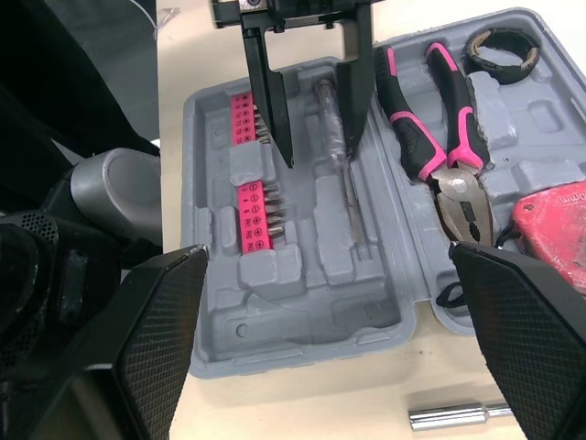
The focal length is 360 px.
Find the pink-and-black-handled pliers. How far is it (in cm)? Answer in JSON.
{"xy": [450, 173], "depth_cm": 19.4}
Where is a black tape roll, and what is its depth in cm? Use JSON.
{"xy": [514, 40], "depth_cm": 23.3}
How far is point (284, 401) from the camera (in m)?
0.185
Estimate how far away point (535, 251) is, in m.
0.169
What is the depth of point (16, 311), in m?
0.228
